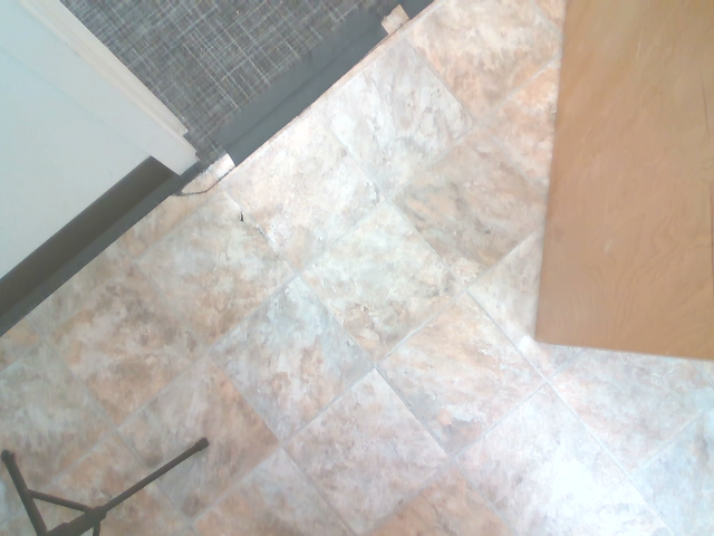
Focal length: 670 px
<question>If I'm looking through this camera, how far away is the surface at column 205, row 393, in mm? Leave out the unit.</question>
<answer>1121</answer>
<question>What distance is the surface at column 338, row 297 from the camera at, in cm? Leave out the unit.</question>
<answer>112.8</answer>
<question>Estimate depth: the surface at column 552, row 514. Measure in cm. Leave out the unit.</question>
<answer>109.1</answer>
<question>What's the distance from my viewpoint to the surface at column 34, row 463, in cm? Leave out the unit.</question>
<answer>112.8</answer>
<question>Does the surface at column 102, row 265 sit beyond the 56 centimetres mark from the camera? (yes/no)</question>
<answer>Yes</answer>
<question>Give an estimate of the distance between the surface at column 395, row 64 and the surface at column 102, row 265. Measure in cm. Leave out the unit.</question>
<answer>60.4</answer>
